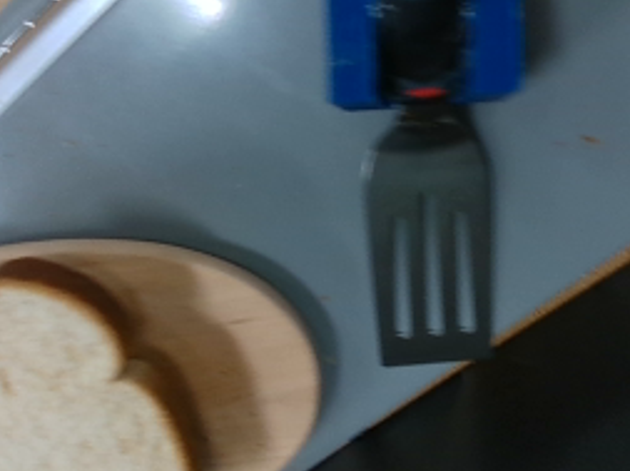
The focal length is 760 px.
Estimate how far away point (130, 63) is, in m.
0.245
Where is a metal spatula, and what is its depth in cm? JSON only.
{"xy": [429, 213], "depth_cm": 26.0}
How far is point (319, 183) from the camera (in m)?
0.259
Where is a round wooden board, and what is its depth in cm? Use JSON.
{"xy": [235, 342], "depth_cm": 26.2}
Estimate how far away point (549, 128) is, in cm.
25.1
